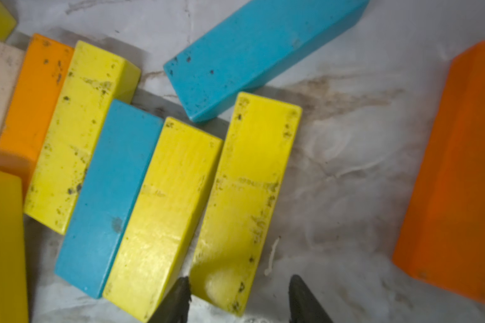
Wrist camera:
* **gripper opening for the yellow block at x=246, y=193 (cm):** 2.9
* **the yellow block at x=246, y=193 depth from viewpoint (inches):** 3.8
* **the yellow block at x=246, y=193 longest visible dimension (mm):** 90
